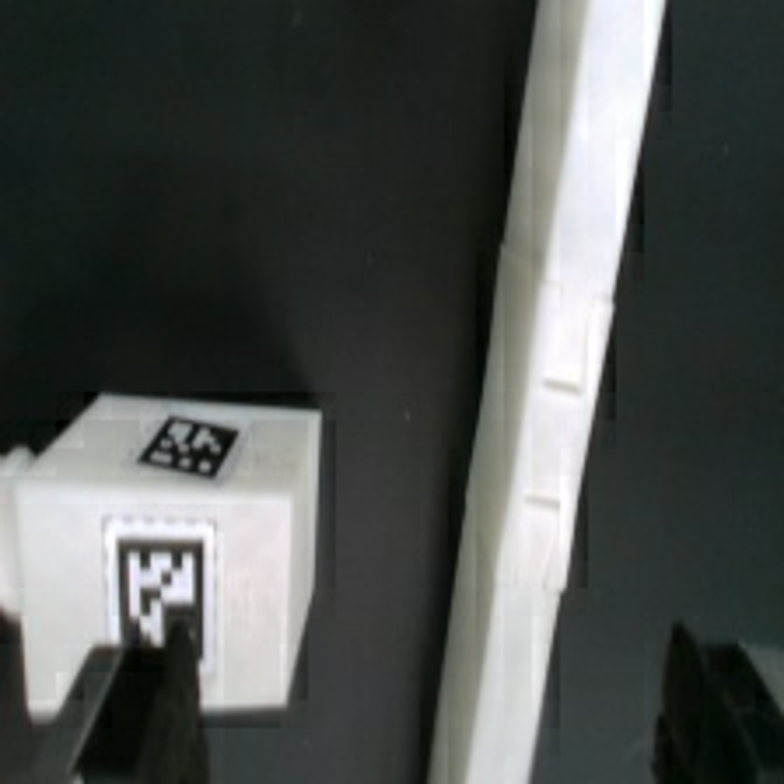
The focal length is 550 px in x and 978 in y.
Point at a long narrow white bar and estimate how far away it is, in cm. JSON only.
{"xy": [593, 61], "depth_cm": 13.9}
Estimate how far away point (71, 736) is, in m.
0.068
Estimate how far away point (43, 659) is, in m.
0.138
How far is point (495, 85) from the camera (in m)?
0.166
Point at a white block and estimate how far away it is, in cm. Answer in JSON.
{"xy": [145, 516], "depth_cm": 13.6}
